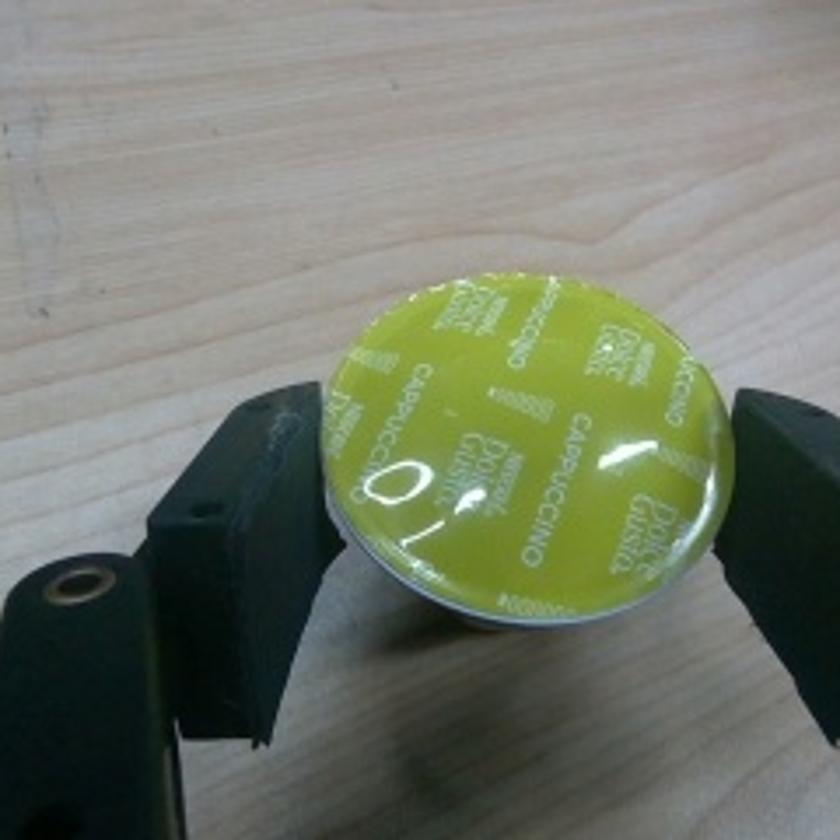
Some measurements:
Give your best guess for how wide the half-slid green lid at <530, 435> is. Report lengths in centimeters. 5.1 cm wide.
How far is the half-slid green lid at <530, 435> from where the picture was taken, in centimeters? Depth: 9.2 cm.
